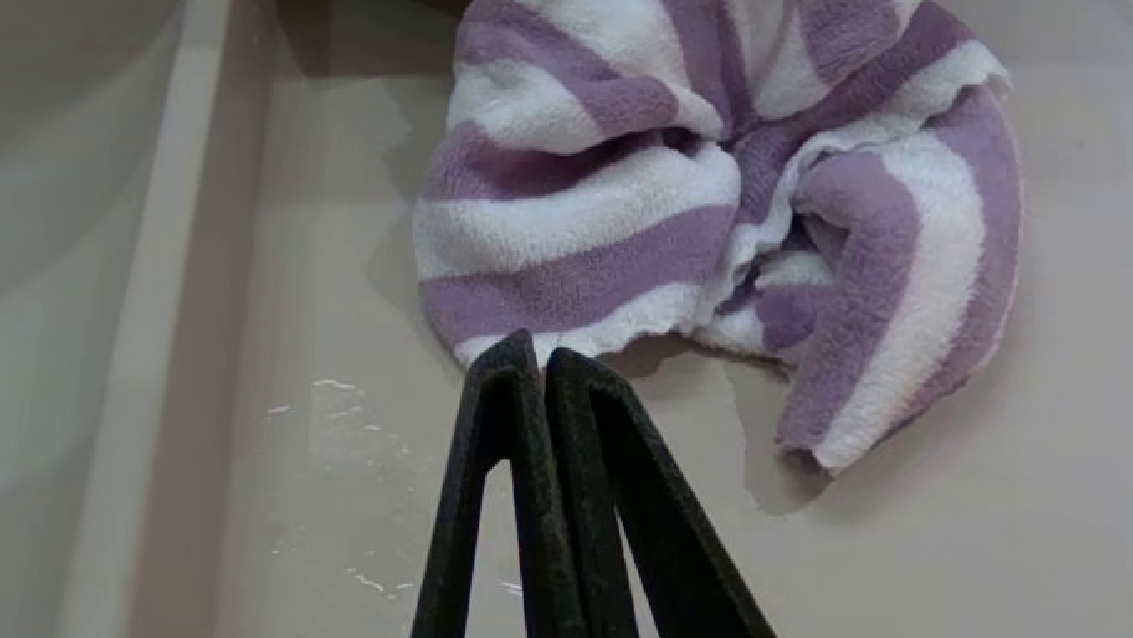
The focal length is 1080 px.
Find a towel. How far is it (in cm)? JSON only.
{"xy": [718, 131], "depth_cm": 31.7}
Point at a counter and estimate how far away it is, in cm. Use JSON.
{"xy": [1070, 620], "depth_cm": 26.5}
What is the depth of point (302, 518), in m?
0.290
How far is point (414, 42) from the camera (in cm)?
41.3
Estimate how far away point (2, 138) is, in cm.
41.3
